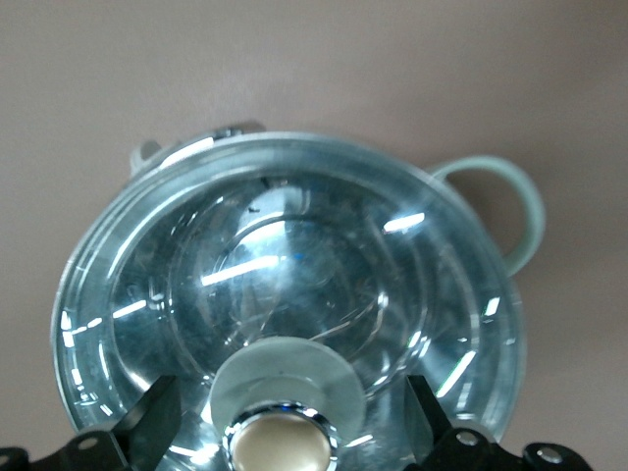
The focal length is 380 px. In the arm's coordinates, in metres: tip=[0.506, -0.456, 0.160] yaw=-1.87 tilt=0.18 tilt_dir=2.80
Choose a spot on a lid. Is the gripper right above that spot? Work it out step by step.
Lid: at (294, 255)
Spot straight below the gripper: (293, 383)
Offset right in the picture ~ -0.004 m
Offset up in the picture ~ 0.029 m
Picture right, in the arm's axes = (cos(yaw), sin(yaw)) = (cos(-1.87), sin(-1.87)) = (-0.295, -0.956)
Picture up, in the arm's axes = (-sin(yaw), cos(yaw)) = (0.956, -0.295)
Move = offset right * picture right + offset up * picture up = -0.004 * (-0.295, -0.956) + 0.029 * (0.956, -0.295) = (0.029, -0.005) m
Target = tip + move = (0.506, -0.456) + (0.029, -0.005) = (0.535, -0.461) m
Length of the move = sqrt(0.029**2 + (-0.005)**2) = 0.029 m
Lined up (within 0.02 m)? 0.029 >= 0.02, so no
